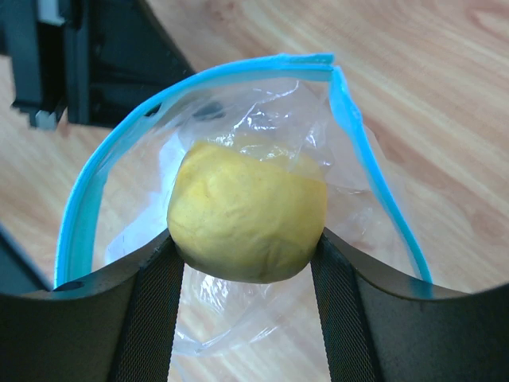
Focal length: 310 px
(1) Judging by the image, how wide do you think the round yellow plastic toy fruit at (246, 216) is? Reply in plain English.
Solution: Close to 0.06 meters.
(2) What's the range from the camera to the round yellow plastic toy fruit at (246, 216)? Reply in plain English.
Solution: Looks like 0.10 meters.
